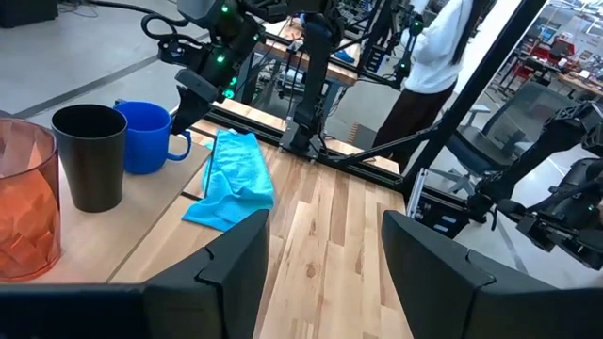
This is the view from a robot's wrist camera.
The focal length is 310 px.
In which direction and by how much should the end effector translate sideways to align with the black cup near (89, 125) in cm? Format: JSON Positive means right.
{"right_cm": -28.3}

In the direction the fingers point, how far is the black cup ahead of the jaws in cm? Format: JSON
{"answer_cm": 28.3}

